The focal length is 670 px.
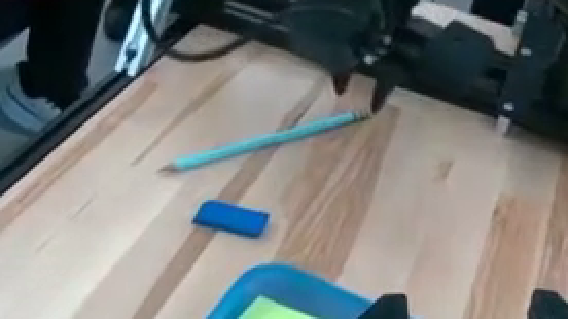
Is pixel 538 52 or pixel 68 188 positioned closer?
pixel 68 188

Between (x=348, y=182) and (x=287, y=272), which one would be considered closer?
(x=287, y=272)

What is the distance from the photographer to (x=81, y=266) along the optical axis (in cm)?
45.1

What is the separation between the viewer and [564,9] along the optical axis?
0.527 metres

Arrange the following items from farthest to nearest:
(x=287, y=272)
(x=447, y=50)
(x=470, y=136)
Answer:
(x=470, y=136), (x=447, y=50), (x=287, y=272)

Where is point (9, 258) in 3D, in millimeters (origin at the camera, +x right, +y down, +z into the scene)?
(-171, 64, 451)

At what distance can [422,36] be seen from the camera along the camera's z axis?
50.9 cm

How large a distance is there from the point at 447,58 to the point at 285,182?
0.518ft

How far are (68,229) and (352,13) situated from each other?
0.785 ft

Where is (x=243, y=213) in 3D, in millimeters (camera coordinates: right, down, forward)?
(-27, 39, 490)

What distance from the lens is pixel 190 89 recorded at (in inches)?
24.22

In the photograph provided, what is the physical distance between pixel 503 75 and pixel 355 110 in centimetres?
16.5

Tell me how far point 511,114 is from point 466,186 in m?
0.098

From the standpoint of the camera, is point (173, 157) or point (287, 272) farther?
point (173, 157)

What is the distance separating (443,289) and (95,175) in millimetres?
268

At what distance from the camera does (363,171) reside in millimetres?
549

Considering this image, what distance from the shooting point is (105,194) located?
1.650ft

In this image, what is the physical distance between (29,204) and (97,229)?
0.052 metres

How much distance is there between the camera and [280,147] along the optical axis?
56.4cm

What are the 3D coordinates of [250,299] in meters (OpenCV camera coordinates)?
(-0.020, 0.090, 0.432)

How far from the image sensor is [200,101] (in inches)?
23.76

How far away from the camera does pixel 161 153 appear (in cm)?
54.5

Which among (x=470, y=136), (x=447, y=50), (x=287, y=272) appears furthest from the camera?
(x=470, y=136)
